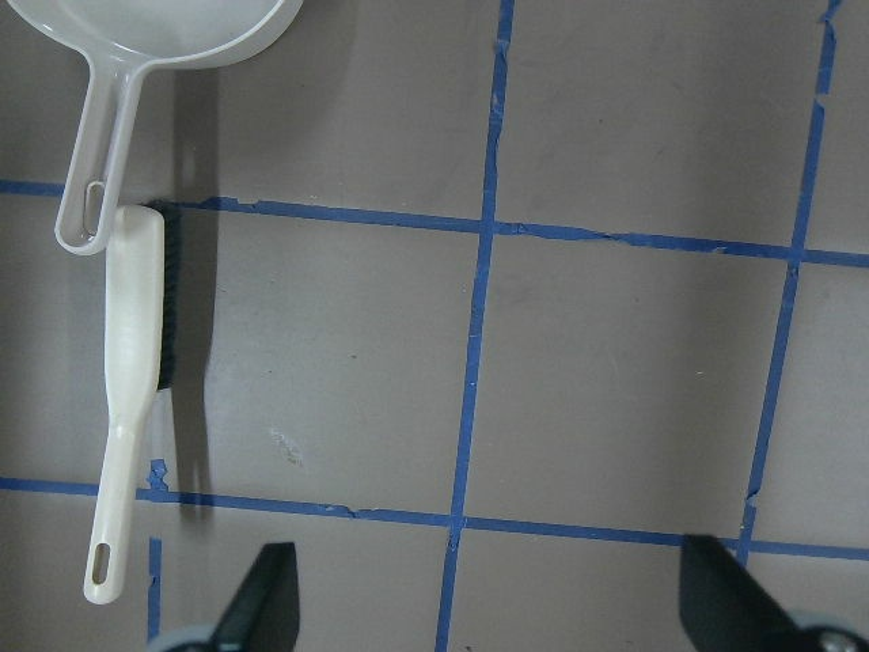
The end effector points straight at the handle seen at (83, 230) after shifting 23.8 cm left and 9.1 cm up.
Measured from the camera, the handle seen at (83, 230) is 40.1 cm away.
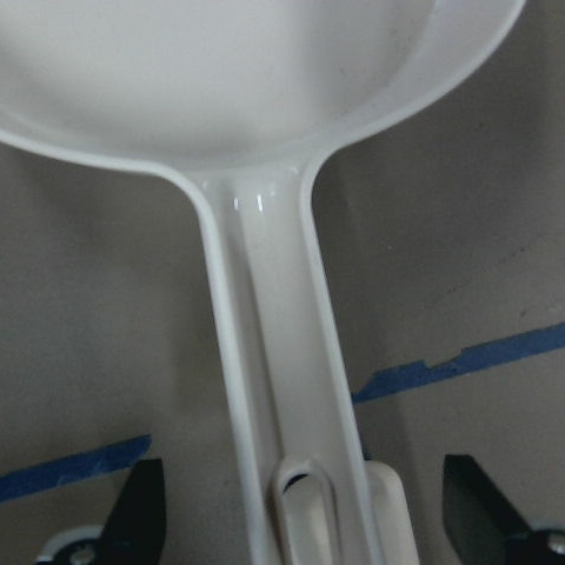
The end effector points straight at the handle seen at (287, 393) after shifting 0.5 cm left and 3.3 cm up.
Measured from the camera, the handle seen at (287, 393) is 13.6 cm away.
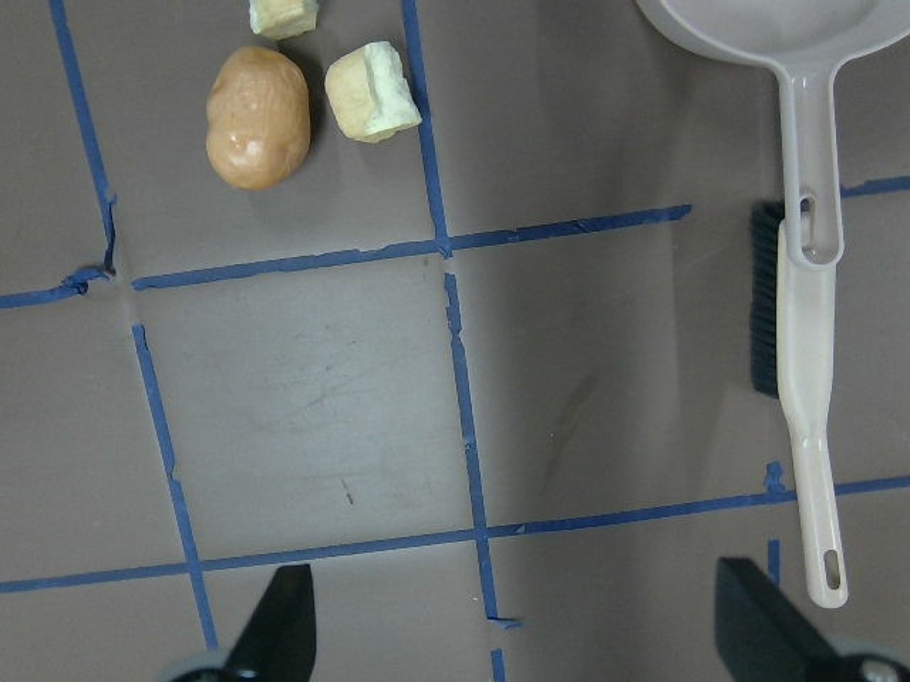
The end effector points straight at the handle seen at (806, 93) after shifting 19.9 cm right and 18.3 cm up.
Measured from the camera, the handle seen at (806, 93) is 40.4 cm away.
